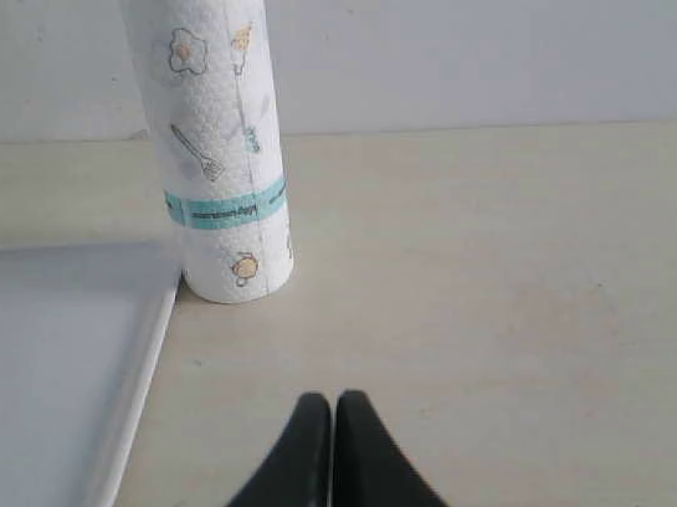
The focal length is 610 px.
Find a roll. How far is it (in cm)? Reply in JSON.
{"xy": [219, 149], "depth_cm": 36.4}
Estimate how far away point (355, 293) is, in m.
0.42
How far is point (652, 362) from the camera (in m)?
0.36
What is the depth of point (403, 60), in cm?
60.7
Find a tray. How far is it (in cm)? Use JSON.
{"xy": [30, 398], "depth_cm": 35.8}
